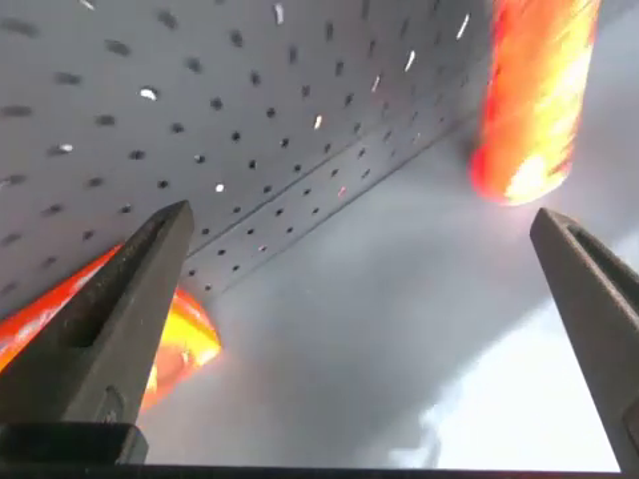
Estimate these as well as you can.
[INFO] point [29, 193]-point [48, 395] closer to camera: point [48, 395]
[INFO] distance camera to point [282, 333]: 30.9cm
[INFO] measured depth of point [13, 193]: 20.4cm
[INFO] camera depth of point [141, 250]: 10.5cm
[INFO] point [443, 382] depth from viewpoint: 26.7cm
[INFO] camera-to-point [554, 330] distance: 26.4cm
